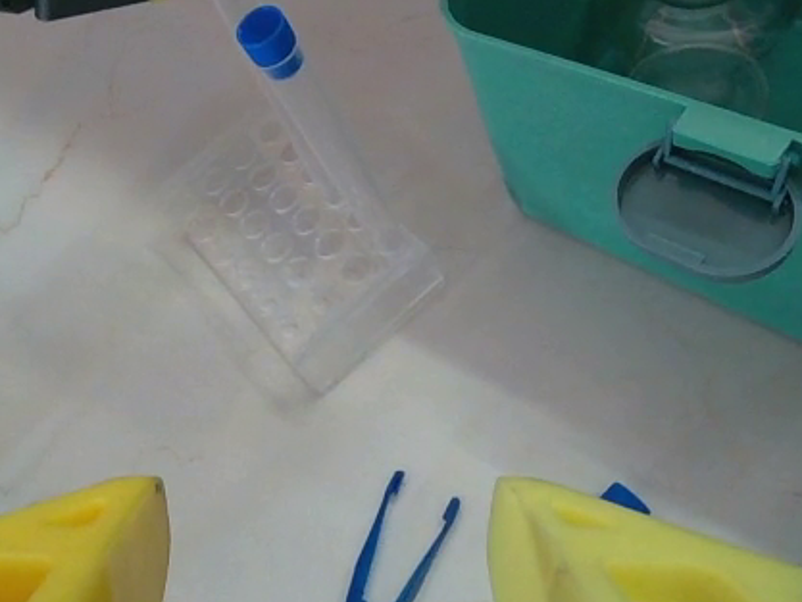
Q: What's the straight-line gap from fingertip to the blue cap? If something is missing from the image, reply "absent".
A: 159 millimeters
